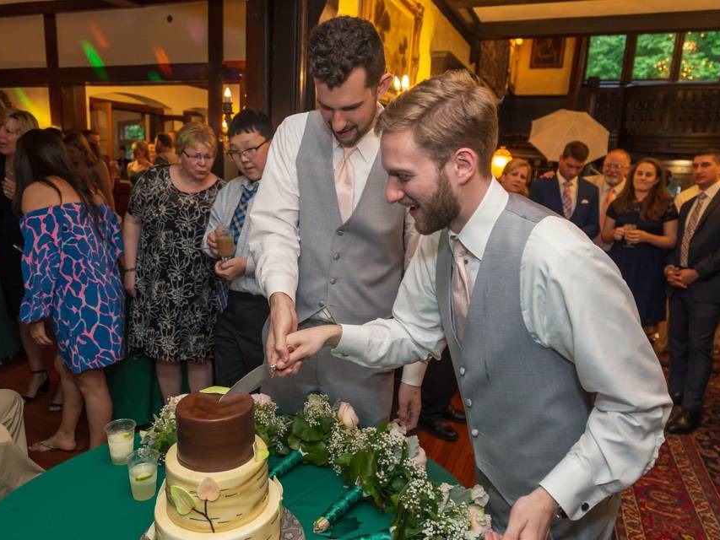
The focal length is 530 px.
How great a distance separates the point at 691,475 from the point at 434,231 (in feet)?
9.78

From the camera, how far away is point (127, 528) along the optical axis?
1.24m

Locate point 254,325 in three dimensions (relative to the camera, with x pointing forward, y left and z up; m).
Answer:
(2.59, 0.52, -0.27)

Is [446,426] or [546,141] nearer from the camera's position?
[446,426]

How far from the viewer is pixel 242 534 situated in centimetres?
101

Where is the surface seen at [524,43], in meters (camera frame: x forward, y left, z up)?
(12.52, -3.88, 5.35)

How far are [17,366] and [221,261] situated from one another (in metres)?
2.88

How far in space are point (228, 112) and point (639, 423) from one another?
11.7 ft

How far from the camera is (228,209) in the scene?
2717 millimetres

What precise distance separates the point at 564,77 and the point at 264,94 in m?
10.7

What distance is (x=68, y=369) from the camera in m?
2.89

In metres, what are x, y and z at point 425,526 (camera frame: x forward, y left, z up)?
(1.18, -0.15, -0.57)

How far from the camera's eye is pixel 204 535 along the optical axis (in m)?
1.00

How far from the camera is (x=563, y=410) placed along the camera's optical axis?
120cm

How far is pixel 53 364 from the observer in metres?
4.38

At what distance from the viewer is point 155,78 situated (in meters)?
5.90

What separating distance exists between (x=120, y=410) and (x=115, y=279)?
0.94 metres

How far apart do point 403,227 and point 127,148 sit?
1064 cm

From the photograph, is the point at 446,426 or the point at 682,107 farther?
the point at 682,107

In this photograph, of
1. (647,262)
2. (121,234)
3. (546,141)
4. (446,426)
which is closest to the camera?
(121,234)

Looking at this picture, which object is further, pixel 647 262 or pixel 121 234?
pixel 647 262

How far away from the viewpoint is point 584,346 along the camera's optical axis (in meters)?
1.05

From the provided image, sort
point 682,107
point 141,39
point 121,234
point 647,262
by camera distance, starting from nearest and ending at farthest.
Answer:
point 121,234 → point 647,262 → point 141,39 → point 682,107
